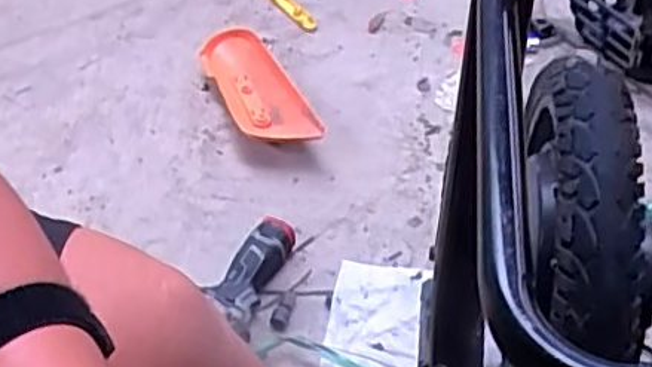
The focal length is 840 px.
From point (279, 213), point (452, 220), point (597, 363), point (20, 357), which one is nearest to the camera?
point (597, 363)

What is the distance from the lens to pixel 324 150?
1231mm

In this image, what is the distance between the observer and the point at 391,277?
1.084m

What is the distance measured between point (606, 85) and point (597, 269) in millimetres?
159

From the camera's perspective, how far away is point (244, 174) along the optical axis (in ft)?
3.981

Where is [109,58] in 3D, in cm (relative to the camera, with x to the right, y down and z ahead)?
(-37.0, -21.3, 141.1)

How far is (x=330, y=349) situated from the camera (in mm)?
982

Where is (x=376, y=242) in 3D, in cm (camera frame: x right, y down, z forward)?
(6.8, 8.0, 113.6)

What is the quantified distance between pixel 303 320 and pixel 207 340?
0.631 m

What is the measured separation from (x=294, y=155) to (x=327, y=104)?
11.1 cm

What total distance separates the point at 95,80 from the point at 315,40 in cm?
37.5

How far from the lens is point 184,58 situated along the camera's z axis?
4.617 ft

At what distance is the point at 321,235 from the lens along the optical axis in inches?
44.72

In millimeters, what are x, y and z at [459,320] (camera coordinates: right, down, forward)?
(77, 79, 486)

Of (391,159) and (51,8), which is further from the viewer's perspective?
(51,8)

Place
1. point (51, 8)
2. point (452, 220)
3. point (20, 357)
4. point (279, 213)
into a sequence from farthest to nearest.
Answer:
point (51, 8) > point (279, 213) > point (452, 220) > point (20, 357)

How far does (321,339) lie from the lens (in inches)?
40.27

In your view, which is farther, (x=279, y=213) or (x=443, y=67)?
(x=443, y=67)

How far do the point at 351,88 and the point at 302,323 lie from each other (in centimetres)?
42.6

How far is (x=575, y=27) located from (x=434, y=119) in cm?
30.4

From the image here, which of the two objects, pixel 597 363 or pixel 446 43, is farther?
pixel 446 43

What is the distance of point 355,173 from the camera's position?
1216mm

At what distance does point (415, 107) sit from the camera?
1.311m
